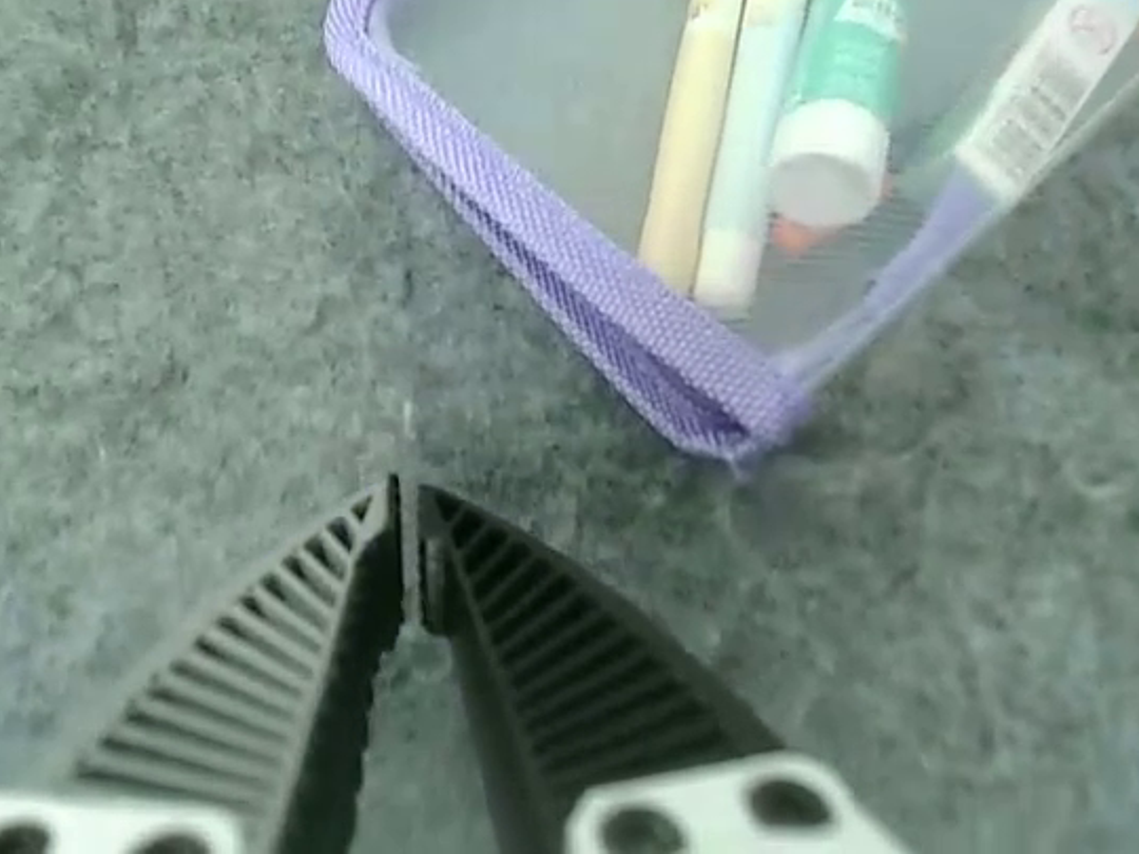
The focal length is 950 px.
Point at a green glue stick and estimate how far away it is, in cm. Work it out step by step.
Pixel: (832, 138)
Edge pixels: (799, 47), (899, 64)
Apparent size = sqrt((899 - 799)^2 + (64 - 47)^2) = 101 px
Physical size ≈ 1.8 cm
Distance from the camera = focal length * physical size / apparent size = 950 * 1.8 / 101 = 16.9 cm
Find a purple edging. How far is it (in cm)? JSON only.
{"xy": [709, 391], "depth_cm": 14.9}
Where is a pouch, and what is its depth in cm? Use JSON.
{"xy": [509, 30], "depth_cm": 20.5}
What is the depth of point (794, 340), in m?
0.176
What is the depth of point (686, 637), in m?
0.161
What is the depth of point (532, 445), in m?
0.171
